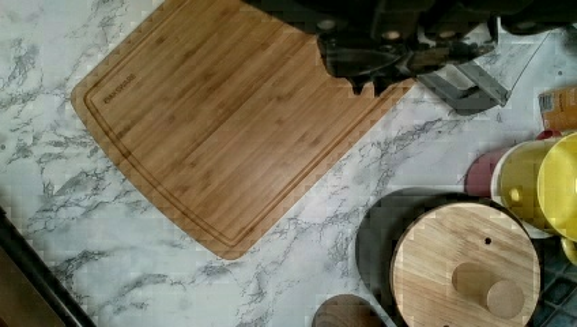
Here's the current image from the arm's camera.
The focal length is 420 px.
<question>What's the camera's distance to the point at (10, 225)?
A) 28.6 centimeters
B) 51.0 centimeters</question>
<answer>B</answer>
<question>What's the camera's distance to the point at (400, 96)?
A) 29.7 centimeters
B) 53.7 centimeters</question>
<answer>B</answer>
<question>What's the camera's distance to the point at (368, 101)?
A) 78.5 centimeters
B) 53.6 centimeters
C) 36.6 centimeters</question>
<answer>B</answer>
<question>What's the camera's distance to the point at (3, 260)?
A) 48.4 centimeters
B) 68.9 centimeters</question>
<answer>A</answer>
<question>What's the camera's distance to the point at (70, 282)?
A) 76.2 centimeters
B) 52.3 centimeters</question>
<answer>B</answer>
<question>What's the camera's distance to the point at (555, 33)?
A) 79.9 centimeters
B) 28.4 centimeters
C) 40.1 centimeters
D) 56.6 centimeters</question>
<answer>D</answer>
